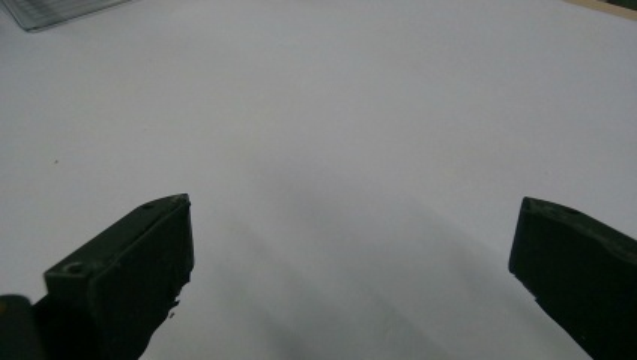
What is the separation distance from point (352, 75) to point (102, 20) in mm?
222

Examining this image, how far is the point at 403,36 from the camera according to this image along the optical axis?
26.3 cm

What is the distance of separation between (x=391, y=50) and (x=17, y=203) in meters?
0.250

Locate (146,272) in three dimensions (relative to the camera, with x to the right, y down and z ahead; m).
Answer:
(-0.036, 0.020, 0.069)

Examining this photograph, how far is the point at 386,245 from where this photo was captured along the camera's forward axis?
147 millimetres

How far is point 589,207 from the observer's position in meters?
0.160

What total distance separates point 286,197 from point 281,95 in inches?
3.25

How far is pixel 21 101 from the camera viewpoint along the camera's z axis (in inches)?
8.21

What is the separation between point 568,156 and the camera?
18.2 centimetres

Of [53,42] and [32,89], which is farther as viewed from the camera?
[53,42]

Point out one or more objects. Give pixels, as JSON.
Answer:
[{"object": "ribbed tray", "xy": [60, 11]}]

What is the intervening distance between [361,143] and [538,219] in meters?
0.116

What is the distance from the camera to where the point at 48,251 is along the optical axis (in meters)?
0.144

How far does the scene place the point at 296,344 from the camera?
122mm

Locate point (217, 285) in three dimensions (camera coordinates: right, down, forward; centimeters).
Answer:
(-4.2, 4.4, 13.5)

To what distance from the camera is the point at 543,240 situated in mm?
79

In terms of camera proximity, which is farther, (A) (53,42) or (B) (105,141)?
(A) (53,42)

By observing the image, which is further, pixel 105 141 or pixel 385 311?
pixel 105 141
